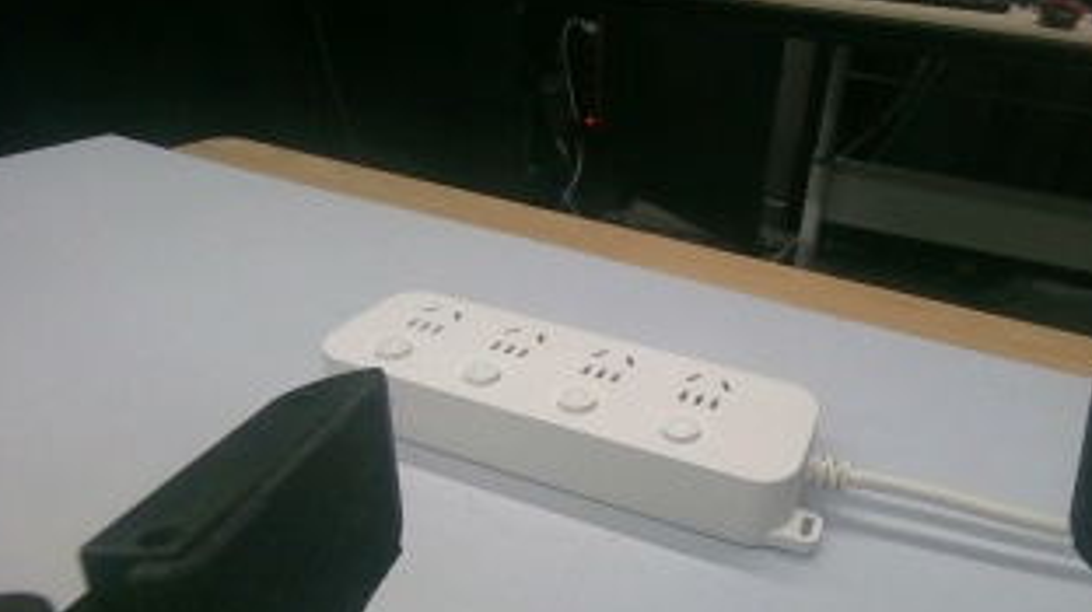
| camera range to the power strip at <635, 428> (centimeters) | 28.1 |
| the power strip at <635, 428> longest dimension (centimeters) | 19.3 |
